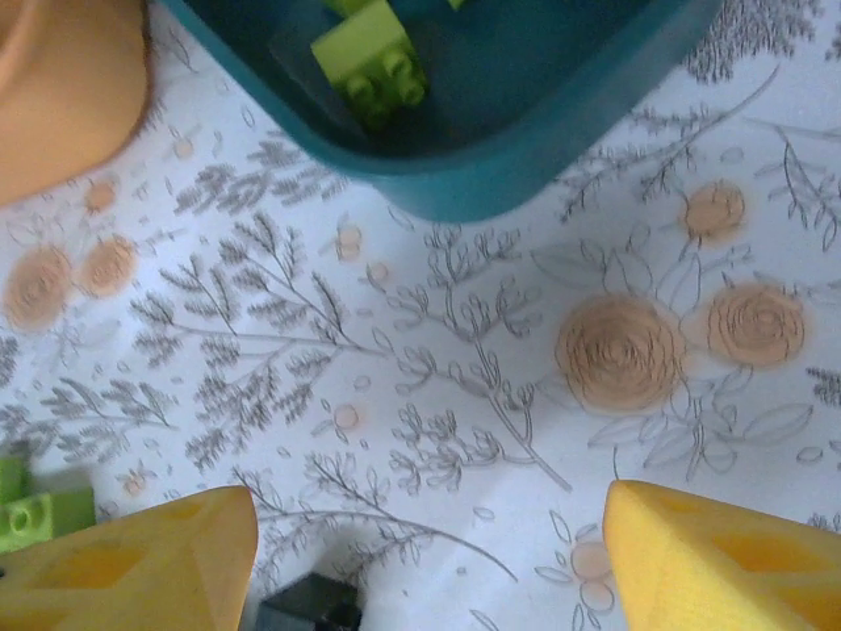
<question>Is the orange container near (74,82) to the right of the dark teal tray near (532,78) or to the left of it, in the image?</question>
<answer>left</answer>
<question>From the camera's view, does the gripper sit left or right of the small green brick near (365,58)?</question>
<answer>right</answer>
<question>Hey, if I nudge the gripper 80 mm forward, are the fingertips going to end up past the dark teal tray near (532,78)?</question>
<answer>nope</answer>
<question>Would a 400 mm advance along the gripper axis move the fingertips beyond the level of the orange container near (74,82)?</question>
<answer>yep</answer>
